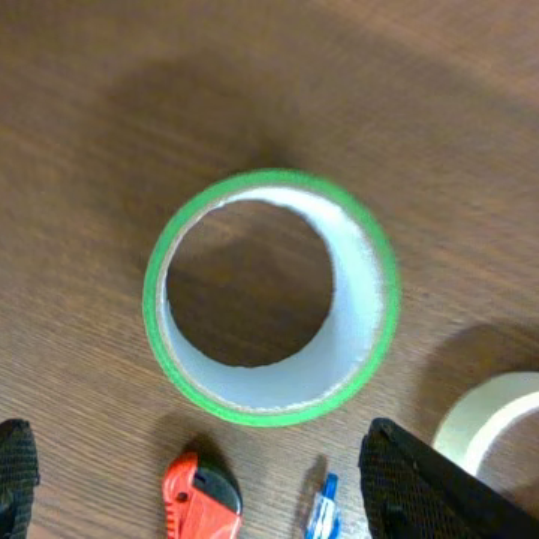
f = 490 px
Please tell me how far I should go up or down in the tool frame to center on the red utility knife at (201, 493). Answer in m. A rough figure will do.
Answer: 0.10 meters down
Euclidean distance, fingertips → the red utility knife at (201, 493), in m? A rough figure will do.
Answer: 0.13 meters
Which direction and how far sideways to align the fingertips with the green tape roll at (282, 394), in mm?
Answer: 30 millimeters right
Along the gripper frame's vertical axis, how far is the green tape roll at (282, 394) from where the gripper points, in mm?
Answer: 49 millimeters down
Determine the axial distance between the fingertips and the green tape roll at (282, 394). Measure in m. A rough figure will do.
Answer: 0.07 meters
